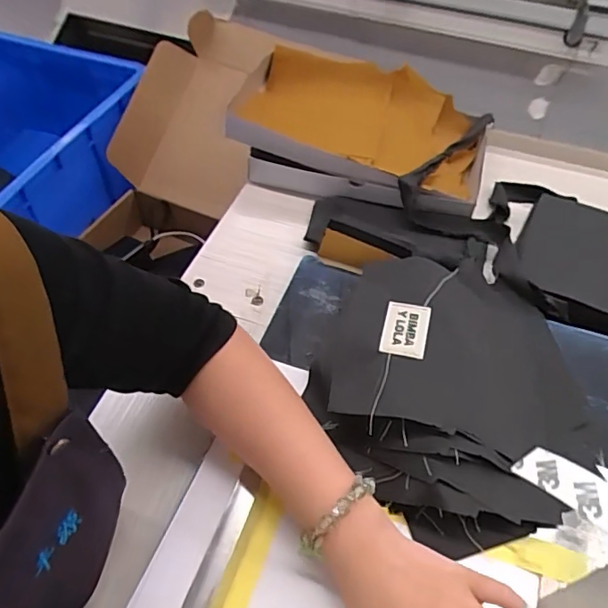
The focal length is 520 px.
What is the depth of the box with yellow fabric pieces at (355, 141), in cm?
66.6
